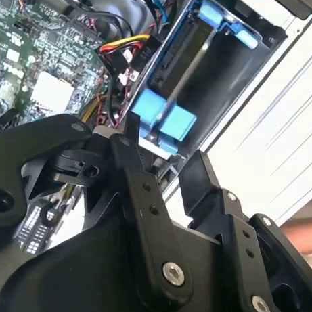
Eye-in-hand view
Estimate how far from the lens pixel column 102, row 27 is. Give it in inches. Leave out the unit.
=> 12.2
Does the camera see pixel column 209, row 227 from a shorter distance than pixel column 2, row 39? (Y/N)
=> Y
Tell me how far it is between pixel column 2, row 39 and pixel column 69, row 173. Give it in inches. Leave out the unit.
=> 11.8
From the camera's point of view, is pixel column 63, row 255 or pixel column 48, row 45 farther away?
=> pixel column 48, row 45
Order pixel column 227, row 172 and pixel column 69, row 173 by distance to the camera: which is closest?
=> pixel column 69, row 173
